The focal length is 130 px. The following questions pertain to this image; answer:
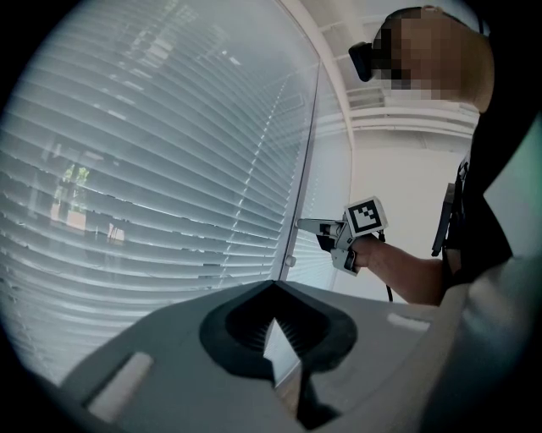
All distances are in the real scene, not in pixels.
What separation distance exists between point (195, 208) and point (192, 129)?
0.13 m

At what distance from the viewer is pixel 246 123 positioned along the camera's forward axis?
0.24 meters

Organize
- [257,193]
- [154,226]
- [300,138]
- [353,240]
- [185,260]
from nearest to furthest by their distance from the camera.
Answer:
[154,226]
[185,260]
[353,240]
[257,193]
[300,138]

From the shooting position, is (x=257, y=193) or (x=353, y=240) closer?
(x=353, y=240)

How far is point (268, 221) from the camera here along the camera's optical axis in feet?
1.06

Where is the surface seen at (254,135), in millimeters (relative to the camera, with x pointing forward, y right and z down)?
(260, -41, -183)

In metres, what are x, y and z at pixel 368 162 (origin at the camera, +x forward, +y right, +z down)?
(1.442, 1.320, -0.738)

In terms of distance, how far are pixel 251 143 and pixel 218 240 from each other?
0.22 metres

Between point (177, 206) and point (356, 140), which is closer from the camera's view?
point (177, 206)

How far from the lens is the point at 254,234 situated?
29.3cm

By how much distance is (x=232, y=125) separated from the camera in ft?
0.70

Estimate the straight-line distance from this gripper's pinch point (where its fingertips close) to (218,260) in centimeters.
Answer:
16.3

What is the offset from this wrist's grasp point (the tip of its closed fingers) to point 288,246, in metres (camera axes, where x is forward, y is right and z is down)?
(0.250, 0.037, 0.034)

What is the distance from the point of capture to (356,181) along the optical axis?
1.46m

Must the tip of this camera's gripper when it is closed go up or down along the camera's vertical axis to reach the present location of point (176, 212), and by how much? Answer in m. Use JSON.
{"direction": "up", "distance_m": 0.059}

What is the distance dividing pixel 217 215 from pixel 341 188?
1044mm

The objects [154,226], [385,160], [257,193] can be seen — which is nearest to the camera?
[154,226]

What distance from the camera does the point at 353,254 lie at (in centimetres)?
23.8

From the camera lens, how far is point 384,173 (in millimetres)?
1332

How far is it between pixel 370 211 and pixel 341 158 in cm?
98.2

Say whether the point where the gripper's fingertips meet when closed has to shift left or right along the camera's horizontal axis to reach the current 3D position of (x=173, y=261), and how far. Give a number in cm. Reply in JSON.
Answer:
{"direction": "left", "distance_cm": 16.0}

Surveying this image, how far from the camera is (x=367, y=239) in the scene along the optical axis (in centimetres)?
22.1

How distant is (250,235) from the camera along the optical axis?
0.928 ft

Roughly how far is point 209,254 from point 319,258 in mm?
628

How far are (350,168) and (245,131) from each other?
150.4 centimetres

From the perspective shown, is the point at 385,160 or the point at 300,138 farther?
the point at 385,160

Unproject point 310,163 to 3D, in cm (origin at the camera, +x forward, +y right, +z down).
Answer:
(42.1, 13.2, -18.5)
